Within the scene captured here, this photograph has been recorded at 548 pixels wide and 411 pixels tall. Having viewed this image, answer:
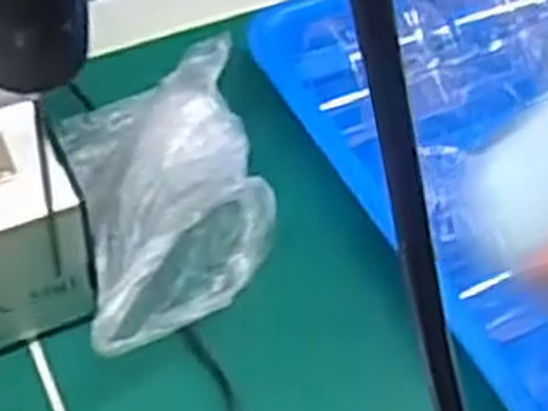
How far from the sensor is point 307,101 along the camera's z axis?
51.2 cm

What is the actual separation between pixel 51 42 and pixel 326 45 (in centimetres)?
24.9

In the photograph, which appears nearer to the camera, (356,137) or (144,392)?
(144,392)

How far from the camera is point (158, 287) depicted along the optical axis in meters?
0.455

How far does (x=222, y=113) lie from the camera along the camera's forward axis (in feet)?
1.562

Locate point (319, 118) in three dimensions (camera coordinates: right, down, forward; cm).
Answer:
(2.1, -4.0, 50.6)

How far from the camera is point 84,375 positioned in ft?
1.464

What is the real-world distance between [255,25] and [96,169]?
11.0 centimetres

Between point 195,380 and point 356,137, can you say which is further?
point 356,137

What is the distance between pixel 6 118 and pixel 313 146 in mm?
139

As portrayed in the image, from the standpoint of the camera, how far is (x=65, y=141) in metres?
0.484

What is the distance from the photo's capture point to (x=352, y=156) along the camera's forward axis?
491 millimetres

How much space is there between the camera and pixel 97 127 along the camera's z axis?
1.625 feet

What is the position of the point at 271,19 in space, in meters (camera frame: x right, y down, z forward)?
(-0.001, -0.090, 0.529)

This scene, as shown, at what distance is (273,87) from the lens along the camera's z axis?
0.514 meters

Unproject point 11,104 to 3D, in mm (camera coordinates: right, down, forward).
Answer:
(-102, -39, 432)

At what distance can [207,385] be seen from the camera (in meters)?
0.440

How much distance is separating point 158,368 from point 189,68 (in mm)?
134

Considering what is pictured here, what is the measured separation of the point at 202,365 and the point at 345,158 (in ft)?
0.372

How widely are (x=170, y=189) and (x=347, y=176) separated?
8.3cm
